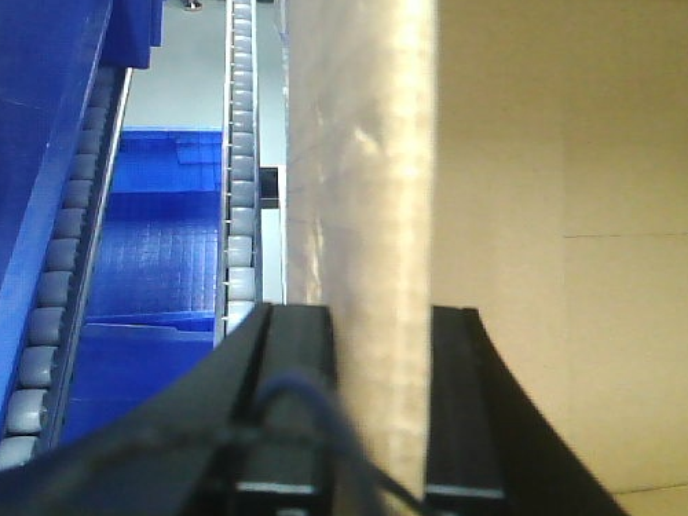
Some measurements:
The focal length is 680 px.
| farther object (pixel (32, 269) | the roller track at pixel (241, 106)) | the roller track at pixel (241, 106) |
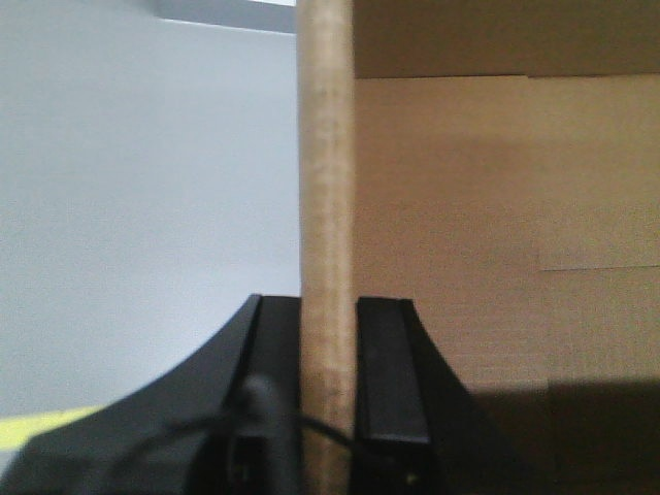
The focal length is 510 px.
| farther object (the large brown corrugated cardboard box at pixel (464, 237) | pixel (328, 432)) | the large brown corrugated cardboard box at pixel (464, 237) |
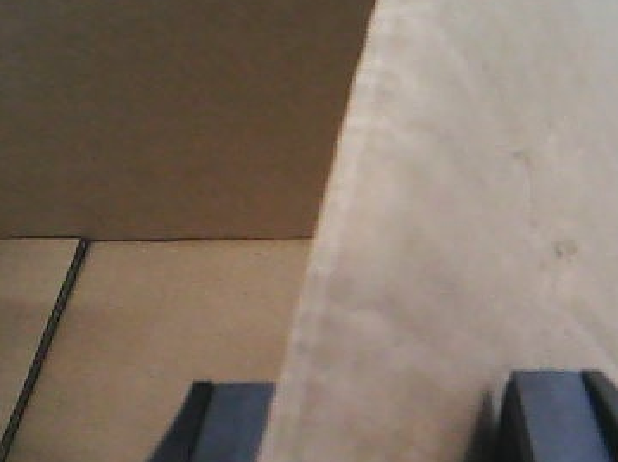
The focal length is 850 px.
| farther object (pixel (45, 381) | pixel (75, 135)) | pixel (45, 381) |
